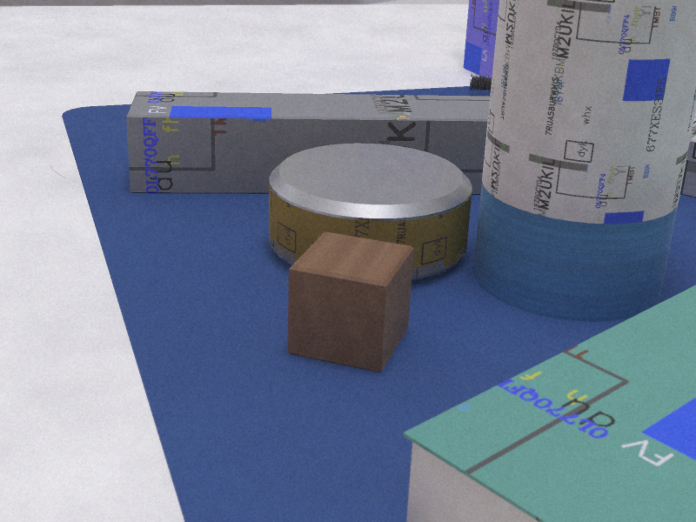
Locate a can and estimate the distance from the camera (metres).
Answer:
[371,202], 0.385 metres

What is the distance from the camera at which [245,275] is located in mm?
403

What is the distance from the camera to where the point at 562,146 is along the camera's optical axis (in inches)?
13.86

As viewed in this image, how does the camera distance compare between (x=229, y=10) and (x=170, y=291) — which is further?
(x=229, y=10)

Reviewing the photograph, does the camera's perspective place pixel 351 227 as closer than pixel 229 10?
Yes

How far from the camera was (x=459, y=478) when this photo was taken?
0.785 ft

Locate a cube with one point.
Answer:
(350, 300)

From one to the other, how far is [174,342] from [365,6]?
676 mm

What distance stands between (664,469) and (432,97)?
31.0 centimetres

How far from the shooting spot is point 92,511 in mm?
267

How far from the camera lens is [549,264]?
1.216 ft

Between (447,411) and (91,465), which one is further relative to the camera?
(91,465)

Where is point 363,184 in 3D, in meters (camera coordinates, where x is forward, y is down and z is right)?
(0.403, -0.031, 0.006)

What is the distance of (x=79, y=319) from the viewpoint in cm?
36.4

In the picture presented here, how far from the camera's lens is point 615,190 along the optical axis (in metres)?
0.355

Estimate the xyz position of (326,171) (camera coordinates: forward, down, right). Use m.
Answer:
(0.415, -0.037, -0.009)

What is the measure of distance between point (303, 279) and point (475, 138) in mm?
183

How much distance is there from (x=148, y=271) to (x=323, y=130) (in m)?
0.121

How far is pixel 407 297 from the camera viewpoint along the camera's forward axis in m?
0.355
